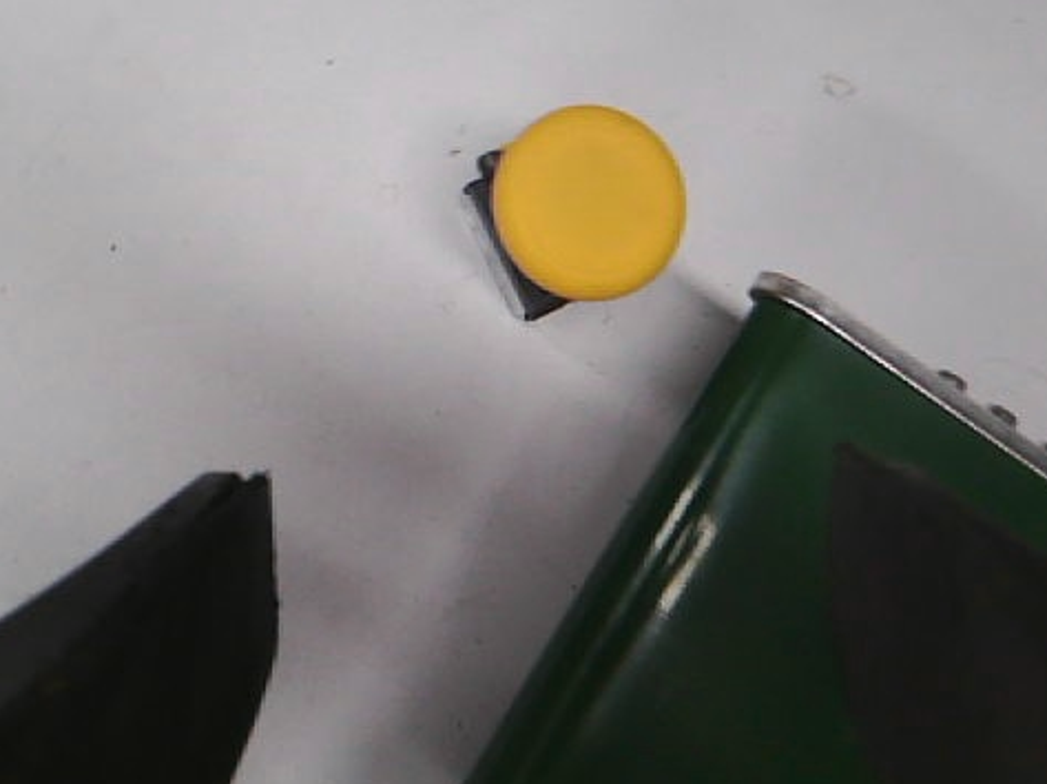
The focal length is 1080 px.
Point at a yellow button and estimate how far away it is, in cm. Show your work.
Position in the image: (589, 193)
Edge pixels: (522, 136), (658, 272)
Size in the image = √((658 - 522)² + (272 - 136)²) = 192 px
Real size ≈ 3.8 cm
Depth = focal length · real size / size in the image = 1080 · 3.8 / 192 = 21.4 cm
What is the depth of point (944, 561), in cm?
9.7
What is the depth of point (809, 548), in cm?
21.8
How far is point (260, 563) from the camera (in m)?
0.114
